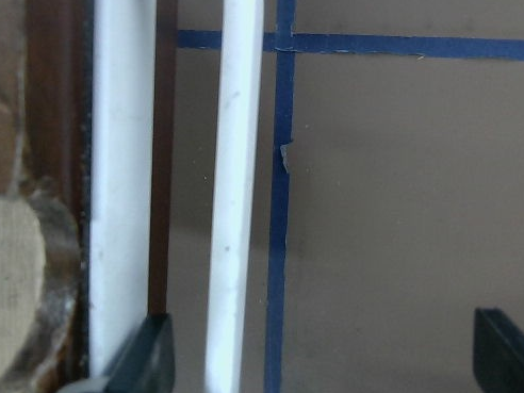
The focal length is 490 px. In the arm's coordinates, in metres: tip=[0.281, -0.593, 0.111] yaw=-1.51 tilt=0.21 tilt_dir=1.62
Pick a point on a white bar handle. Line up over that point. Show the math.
White bar handle: pixel (232, 151)
Where the gripper would land: (346, 231)
Error right in the picture ≈ -0.013 m
Error up in the picture ≈ 0.061 m
Picture right, in the arm's axes = (cos(yaw), sin(yaw)) = (cos(-1.51), sin(-1.51)) = (0.061, -0.998)
Picture up, in the arm's axes = (-sin(yaw), cos(yaw)) = (0.998, 0.061)
Move = error right × picture right + error up × picture up = -0.013 × (0.061, -0.998) + 0.061 × (0.998, 0.061) = (0.060, 0.017) m
New position = tip + move = (0.281, -0.593) + (0.060, 0.017) = (0.341, -0.576) m
Distance to move = √(0.060² + 0.017²) = 0.062 m
Lined up before the move (within 0.02 m)? 0.062 ≥ 0.02, so no
